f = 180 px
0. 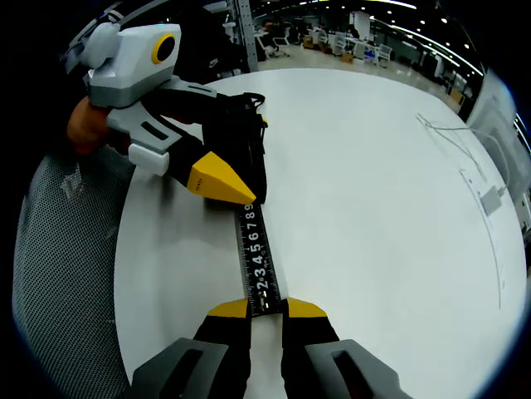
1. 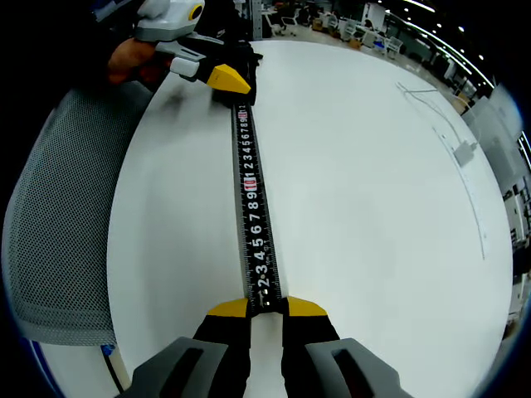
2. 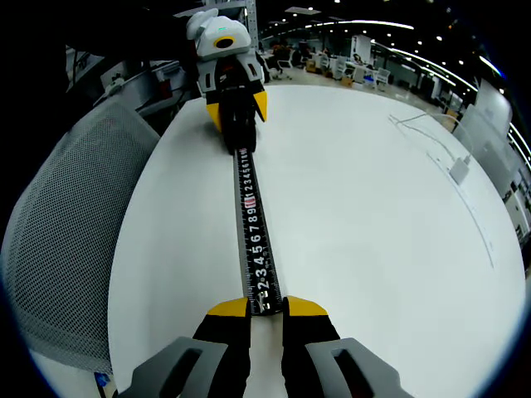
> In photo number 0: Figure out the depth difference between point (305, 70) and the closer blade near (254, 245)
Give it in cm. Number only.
22.7
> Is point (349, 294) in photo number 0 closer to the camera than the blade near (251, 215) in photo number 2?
Yep.
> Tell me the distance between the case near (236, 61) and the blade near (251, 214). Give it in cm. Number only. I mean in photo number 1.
18.5
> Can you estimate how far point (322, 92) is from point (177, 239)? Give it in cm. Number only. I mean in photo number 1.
27.7
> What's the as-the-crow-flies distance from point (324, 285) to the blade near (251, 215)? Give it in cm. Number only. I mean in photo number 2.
8.9
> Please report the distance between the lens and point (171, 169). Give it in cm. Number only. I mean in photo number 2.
22.5
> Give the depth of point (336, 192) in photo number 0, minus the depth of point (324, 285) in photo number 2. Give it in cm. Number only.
3.3
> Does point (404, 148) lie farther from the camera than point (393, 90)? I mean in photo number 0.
Nope.
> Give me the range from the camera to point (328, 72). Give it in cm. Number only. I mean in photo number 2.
299.9
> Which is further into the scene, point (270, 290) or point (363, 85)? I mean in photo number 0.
point (363, 85)
